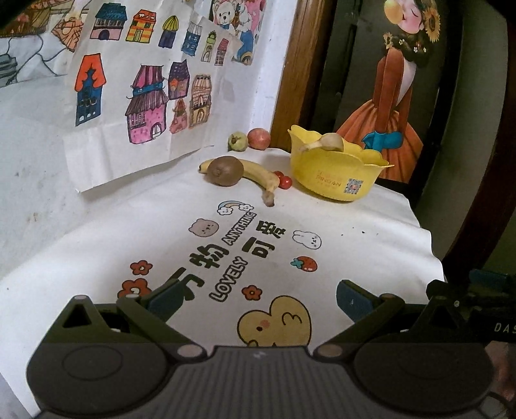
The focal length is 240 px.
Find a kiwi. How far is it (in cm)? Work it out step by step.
Pixel: (224, 170)
Edge pixels: (213, 183), (237, 159)
Span in the image = √((237 − 213)² + (183 − 159)²) = 34 px
Physical span ≈ 5.8 cm
Distance from the camera = focal length × physical span / span in the image = 240 × 5.8 / 34 = 40.9 cm
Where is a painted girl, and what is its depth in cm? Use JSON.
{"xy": [379, 125], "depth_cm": 90.7}
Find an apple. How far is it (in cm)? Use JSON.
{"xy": [258, 137], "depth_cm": 63.0}
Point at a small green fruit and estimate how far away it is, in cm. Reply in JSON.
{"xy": [237, 141], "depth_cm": 58.0}
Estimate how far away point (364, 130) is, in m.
0.909
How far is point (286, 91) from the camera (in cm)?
62.1
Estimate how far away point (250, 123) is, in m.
0.687
